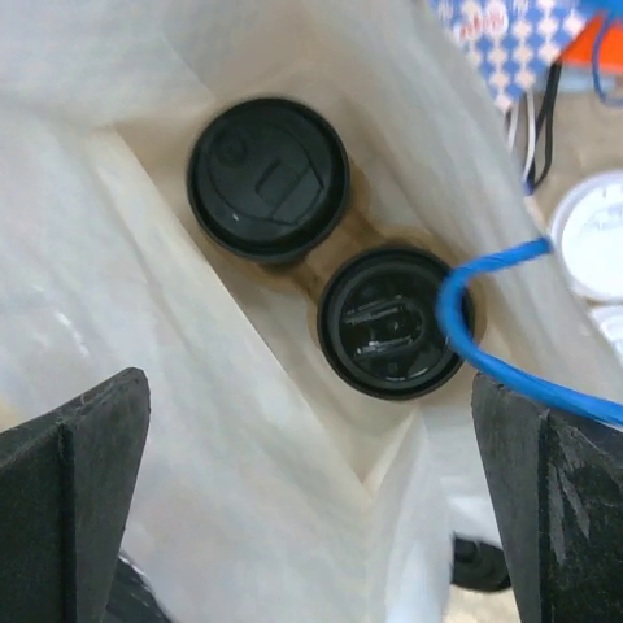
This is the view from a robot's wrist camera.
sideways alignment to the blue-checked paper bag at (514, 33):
Right 5.2 in
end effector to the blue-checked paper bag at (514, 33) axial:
11.8 in
